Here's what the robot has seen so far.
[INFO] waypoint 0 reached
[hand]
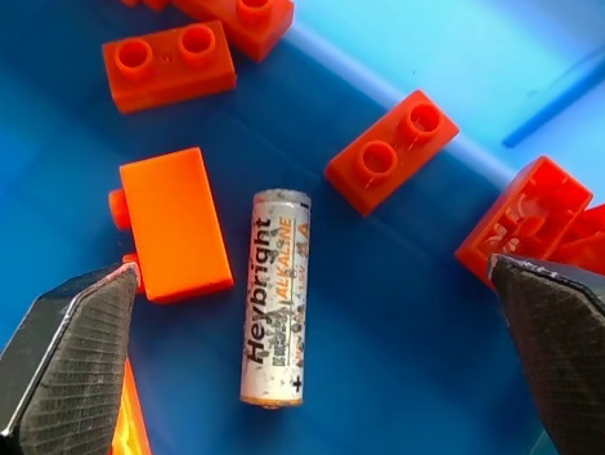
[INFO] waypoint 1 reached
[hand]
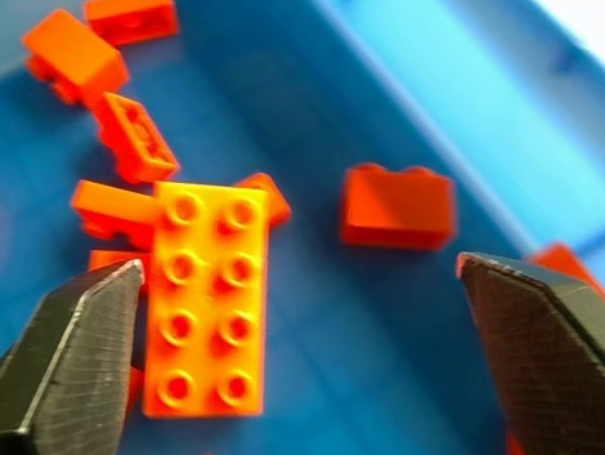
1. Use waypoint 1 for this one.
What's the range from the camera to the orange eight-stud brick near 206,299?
13.5 centimeters, roughly.
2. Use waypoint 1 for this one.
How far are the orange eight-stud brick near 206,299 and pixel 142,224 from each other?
Roughly 3.0 centimeters in a straight line.
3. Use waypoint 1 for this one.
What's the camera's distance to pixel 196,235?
Looks like 14.1 centimeters.
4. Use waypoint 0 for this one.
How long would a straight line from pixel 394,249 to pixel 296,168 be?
That's roughly 3.3 centimeters.
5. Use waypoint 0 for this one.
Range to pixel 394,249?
13.5 centimeters from the camera.
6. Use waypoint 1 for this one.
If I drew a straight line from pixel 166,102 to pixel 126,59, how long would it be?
Around 2.5 centimeters, point to point.
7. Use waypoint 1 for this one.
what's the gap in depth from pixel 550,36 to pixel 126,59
5.8 centimeters behind.
